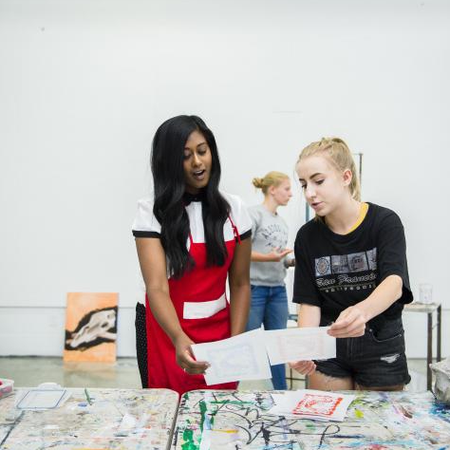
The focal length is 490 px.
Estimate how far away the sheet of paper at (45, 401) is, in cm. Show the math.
Endpoints: (20, 399), (64, 399)
True span ≈ 11.8 cm
Span in pixels = 64 − 20 = 44 px
Depth = focal length × true span ÷ span in pixels = 490 × 11.8 ÷ 44 = 131.4 cm
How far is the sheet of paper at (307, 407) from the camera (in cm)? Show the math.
Endpoints: (272, 397), (350, 404)
True span ≈ 20.4 cm
Span in pixels = √((350 − 272)² + (404 − 397)²) = 78 px
Depth = focal length × true span ÷ span in pixels = 490 × 20.4 ÷ 78 = 128.2 cm
